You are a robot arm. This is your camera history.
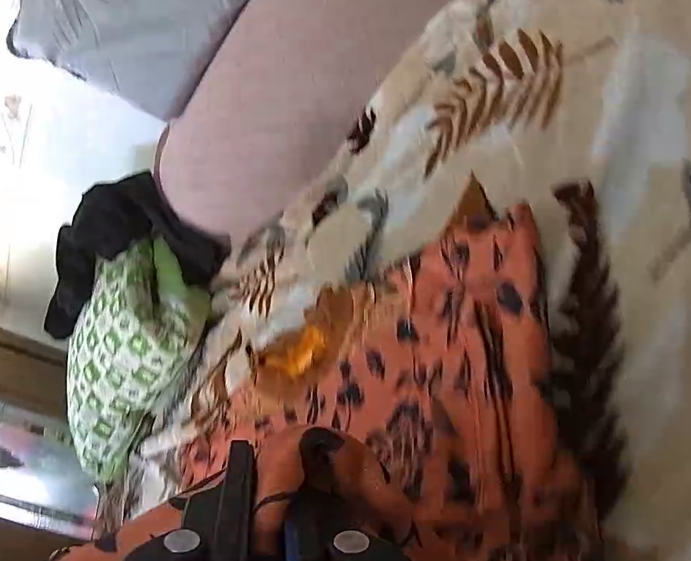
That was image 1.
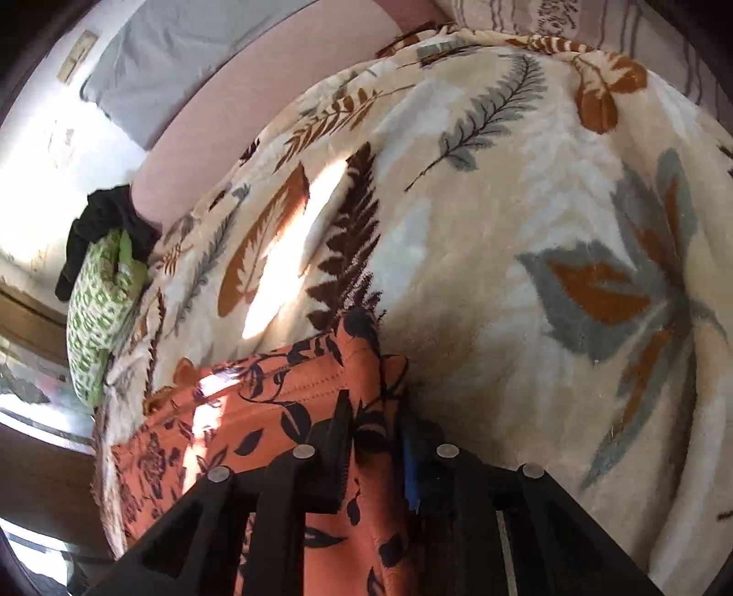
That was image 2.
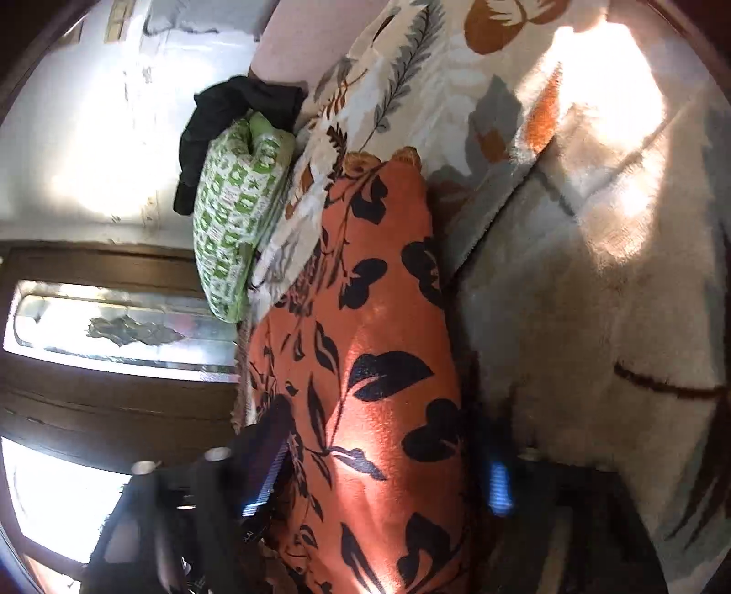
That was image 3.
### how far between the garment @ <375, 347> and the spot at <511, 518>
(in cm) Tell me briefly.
Best guess: 9.2 cm.

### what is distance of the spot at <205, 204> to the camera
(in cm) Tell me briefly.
Depth: 48.0 cm.

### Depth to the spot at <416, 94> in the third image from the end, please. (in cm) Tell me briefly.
Maybe 43.4 cm.

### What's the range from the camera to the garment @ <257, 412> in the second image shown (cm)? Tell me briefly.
It's roughly 15.6 cm from the lens.

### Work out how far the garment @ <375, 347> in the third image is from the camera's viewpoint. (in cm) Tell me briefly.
Roughly 10.0 cm.

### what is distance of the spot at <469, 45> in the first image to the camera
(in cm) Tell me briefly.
About 39.0 cm.

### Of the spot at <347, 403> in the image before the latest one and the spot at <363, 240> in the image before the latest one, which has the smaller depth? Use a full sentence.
It looks like the spot at <347, 403> in the image before the latest one is nearer.

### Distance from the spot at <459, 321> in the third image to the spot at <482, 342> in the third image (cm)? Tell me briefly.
Roughly 1.7 cm.

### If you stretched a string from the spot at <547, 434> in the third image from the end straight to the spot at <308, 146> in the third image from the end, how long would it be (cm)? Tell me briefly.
~44.1 cm

